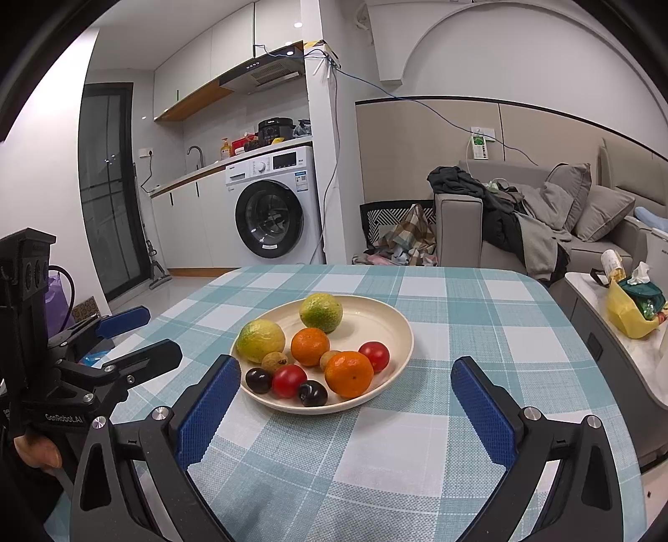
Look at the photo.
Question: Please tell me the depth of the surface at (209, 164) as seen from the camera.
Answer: 1959 mm or so.

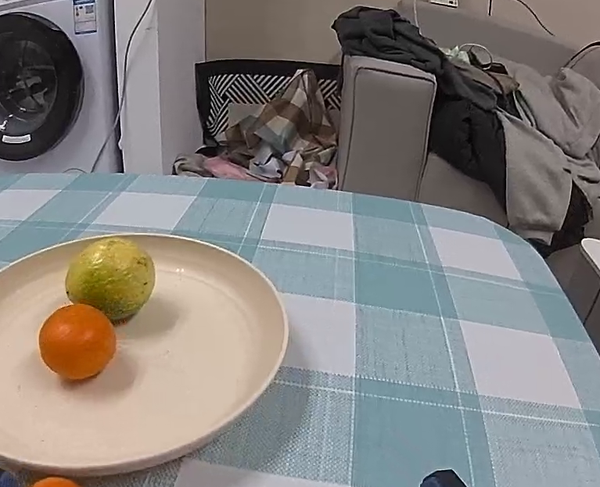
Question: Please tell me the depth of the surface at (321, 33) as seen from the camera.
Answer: 1624 mm or so.

